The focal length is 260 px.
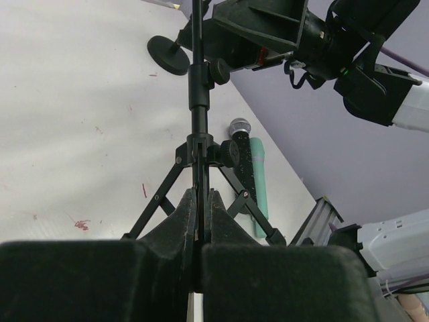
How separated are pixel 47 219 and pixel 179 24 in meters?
0.65

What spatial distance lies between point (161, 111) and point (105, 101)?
11.2 centimetres

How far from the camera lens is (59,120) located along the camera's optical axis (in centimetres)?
36.4

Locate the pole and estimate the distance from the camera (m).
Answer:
[199, 100], 0.160 m

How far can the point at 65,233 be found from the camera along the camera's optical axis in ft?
0.98

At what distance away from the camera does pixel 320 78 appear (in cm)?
34.0

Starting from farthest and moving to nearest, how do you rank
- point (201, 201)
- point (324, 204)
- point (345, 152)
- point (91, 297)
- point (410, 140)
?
1. point (324, 204)
2. point (345, 152)
3. point (410, 140)
4. point (201, 201)
5. point (91, 297)

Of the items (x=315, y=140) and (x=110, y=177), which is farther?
(x=315, y=140)

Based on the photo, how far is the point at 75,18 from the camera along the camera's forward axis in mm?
489

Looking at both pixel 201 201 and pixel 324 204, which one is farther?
pixel 324 204

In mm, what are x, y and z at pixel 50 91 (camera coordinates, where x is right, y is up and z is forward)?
(-243, 107, 379)

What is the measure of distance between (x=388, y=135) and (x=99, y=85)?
651mm

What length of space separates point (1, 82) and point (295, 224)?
59.5cm

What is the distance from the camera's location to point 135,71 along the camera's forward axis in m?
0.52

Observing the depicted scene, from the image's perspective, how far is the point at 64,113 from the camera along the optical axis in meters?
0.38

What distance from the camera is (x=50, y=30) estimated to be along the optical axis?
1.432 ft

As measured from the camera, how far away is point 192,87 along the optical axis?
0.16 meters

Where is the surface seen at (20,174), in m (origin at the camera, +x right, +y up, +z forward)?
(-0.227, -0.012, 0.301)
